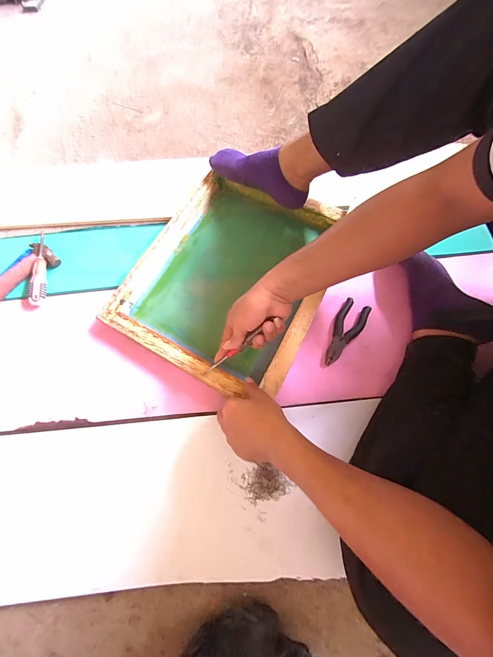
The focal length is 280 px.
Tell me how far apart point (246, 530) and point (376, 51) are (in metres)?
1.338

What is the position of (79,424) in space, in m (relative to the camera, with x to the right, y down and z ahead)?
(-0.303, 0.165, 0.499)

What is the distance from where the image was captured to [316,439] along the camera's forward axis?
0.505 metres

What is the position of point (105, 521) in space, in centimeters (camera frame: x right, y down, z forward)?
(-23.4, 30.9, 47.1)

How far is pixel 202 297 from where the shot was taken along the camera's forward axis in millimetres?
597

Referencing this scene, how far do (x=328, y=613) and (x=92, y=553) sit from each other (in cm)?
36.2

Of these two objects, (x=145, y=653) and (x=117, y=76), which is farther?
(x=117, y=76)

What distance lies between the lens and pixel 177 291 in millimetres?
589

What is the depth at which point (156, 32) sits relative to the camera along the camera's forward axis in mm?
836

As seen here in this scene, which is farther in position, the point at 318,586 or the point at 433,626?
the point at 318,586

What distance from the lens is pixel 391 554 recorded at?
0.993 feet

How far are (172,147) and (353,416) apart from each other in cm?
79.7

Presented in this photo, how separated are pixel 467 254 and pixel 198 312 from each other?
1.901 ft

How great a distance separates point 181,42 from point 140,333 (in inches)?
40.81

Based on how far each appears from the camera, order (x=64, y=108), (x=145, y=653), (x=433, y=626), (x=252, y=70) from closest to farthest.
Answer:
1. (x=433, y=626)
2. (x=145, y=653)
3. (x=64, y=108)
4. (x=252, y=70)

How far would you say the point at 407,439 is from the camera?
504mm

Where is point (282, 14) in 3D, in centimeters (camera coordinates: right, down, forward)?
(11.7, -108.3, 89.4)

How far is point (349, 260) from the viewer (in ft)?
1.276

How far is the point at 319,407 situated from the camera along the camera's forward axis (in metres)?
0.531

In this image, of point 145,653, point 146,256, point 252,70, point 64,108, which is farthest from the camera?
point 252,70

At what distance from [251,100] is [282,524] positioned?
3.408 feet

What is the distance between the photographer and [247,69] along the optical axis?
2.756 feet

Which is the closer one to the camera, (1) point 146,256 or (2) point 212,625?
(2) point 212,625
